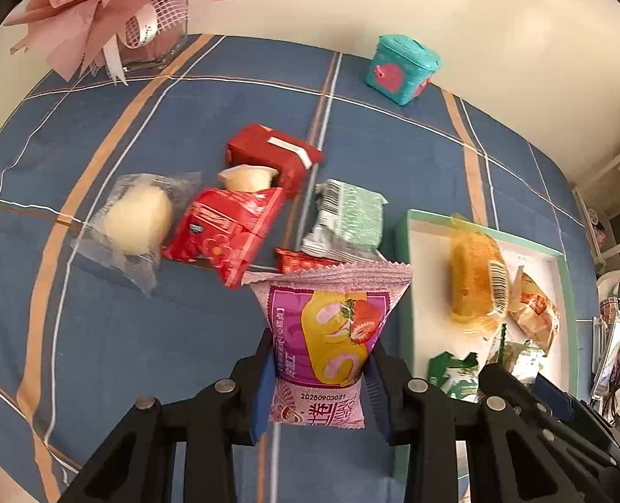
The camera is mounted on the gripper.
In camera coordinates, point (269, 442) has a depth of 0.152 m.
When point (424, 176) and point (126, 172) are compared by camera distance, the farther is point (424, 176).
Along the camera's viewing axis, point (175, 423) is 0.061 m out.
From where the picture was taken, point (341, 299) is about 0.095 m away.
